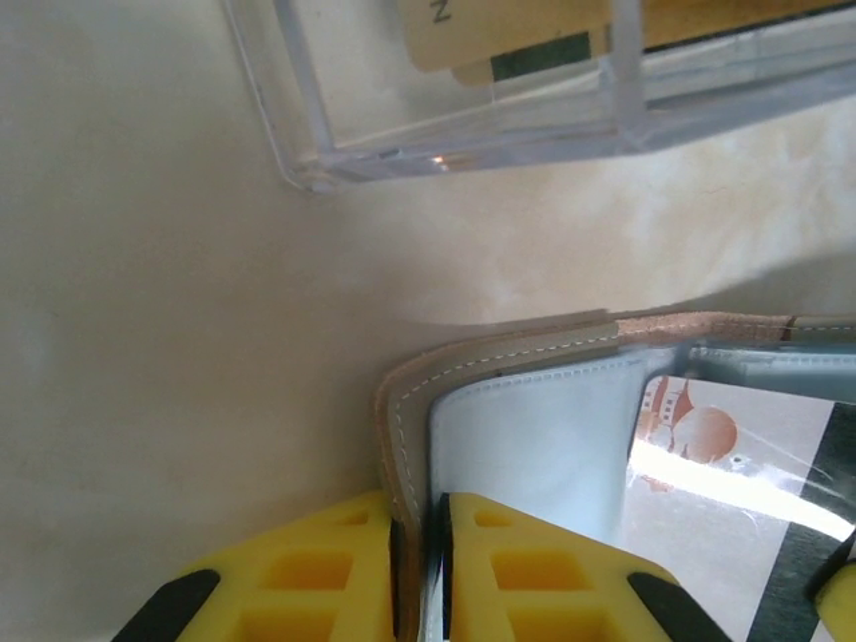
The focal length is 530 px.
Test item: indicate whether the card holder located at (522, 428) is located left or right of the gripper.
right
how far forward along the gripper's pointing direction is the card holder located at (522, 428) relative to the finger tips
13 millimeters
